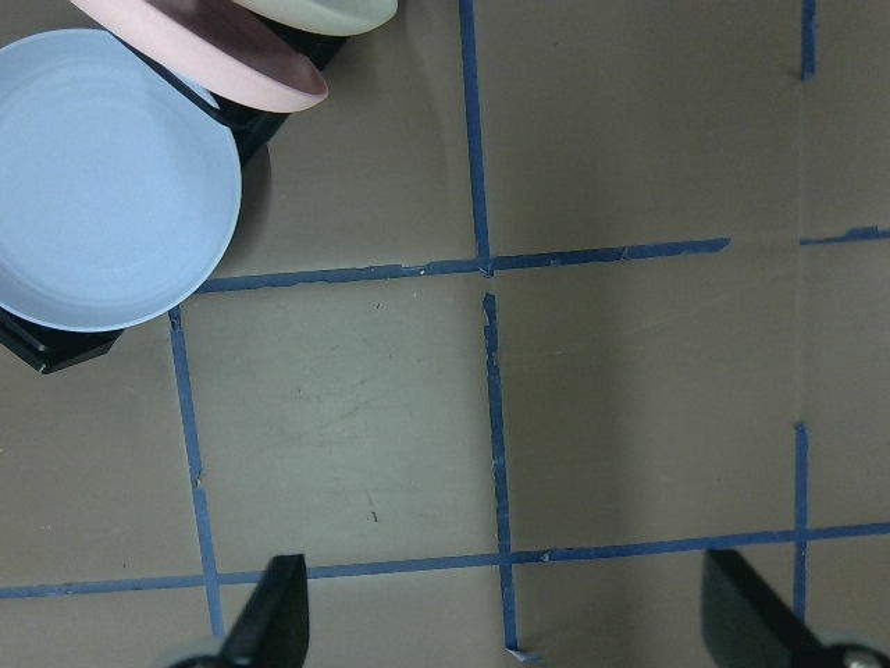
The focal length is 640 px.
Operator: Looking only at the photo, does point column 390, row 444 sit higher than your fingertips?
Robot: yes
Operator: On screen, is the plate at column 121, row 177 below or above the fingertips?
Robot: above
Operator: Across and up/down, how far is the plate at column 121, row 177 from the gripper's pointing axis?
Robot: left: 24.7 cm / up: 13.6 cm
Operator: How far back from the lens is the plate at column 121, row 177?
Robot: about 45.7 cm
